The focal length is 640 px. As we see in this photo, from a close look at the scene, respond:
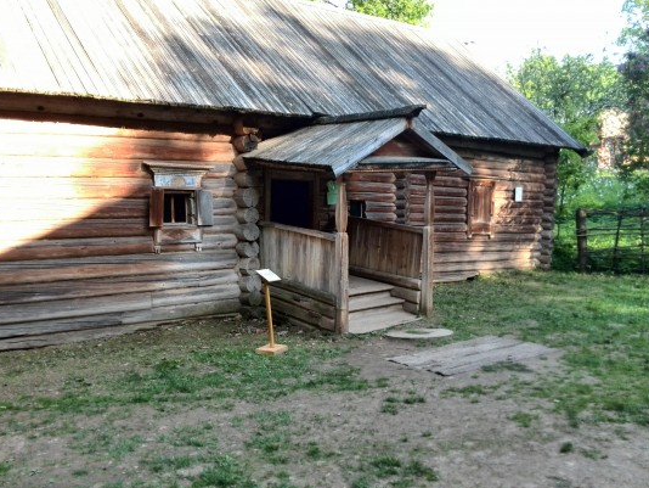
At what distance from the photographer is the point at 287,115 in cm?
998

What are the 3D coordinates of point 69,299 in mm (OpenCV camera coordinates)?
(-3515, 772, 8744)

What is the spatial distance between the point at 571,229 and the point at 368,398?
18.1 meters

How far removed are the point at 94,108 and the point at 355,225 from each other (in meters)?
5.10

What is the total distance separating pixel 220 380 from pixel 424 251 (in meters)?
4.46

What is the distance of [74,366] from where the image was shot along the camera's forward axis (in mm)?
7679

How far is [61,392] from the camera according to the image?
6680 mm

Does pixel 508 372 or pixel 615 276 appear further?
pixel 615 276

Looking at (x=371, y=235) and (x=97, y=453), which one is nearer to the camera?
(x=97, y=453)

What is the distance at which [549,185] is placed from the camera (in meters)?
16.6

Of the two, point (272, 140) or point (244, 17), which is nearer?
point (272, 140)

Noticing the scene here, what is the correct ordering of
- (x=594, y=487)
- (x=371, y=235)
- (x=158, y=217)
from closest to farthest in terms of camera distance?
(x=594, y=487) < (x=158, y=217) < (x=371, y=235)

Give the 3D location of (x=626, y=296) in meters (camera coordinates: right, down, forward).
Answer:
(5.71, 0.99, 12.36)

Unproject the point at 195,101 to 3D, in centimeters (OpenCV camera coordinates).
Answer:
(-185, -203, 906)

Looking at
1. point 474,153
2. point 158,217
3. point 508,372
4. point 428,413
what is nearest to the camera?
point 428,413

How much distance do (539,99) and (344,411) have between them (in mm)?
39667

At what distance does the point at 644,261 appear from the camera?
15363mm

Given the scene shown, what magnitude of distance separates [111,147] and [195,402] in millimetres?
4247

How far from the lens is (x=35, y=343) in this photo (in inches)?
333

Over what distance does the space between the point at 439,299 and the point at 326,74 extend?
4.74 meters

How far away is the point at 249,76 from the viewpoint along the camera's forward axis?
34.8ft

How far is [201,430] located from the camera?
559 centimetres

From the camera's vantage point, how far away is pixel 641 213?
15.5 metres
